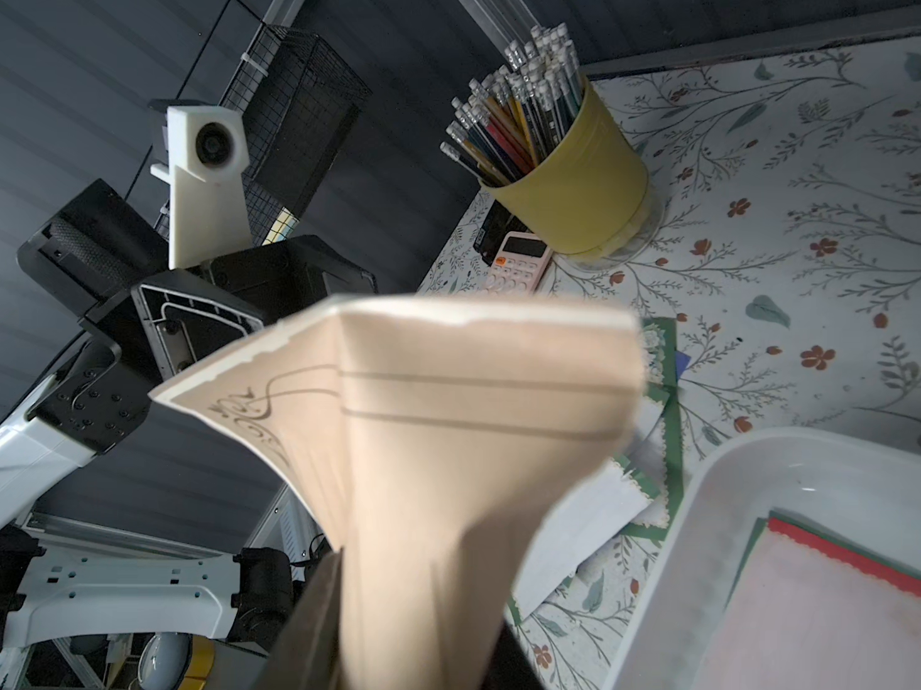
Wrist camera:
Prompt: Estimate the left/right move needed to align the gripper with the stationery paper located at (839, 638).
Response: 0.235 metres to the right

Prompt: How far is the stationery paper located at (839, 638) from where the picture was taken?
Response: around 0.226 metres

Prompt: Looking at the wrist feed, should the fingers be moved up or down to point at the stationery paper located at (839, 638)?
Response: down

